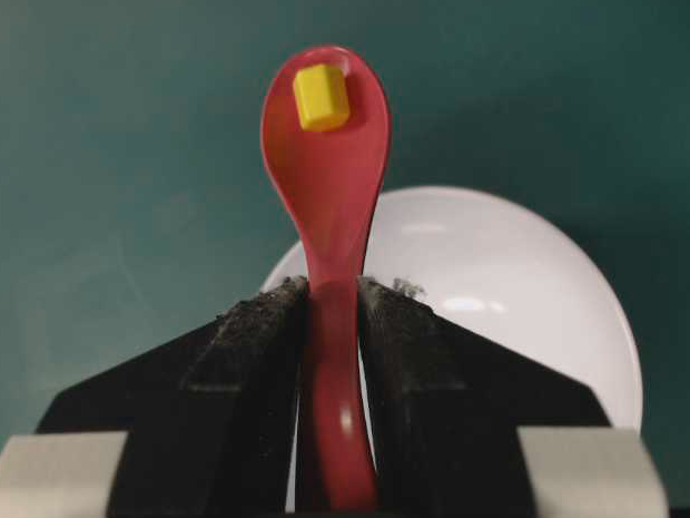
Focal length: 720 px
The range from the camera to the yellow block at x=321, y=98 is 17.8 cm.
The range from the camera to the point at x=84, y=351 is 39.1 cm.
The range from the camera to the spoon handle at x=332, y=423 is 14.6 cm.
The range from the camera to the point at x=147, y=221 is 39.8 cm.
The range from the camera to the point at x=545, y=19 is 35.0 cm.
